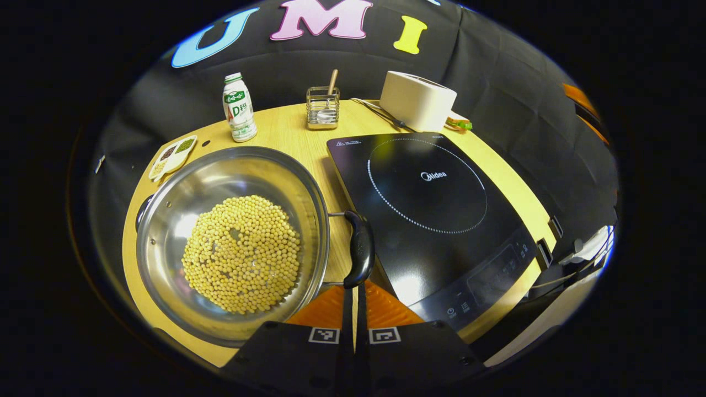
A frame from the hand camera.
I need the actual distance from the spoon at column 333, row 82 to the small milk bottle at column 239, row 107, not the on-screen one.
0.236m
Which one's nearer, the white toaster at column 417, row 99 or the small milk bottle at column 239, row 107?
the small milk bottle
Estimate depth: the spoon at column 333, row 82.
0.344m
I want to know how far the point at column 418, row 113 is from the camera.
0.345m
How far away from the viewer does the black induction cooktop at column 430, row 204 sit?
0.194m
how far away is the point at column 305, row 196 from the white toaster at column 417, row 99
0.360m
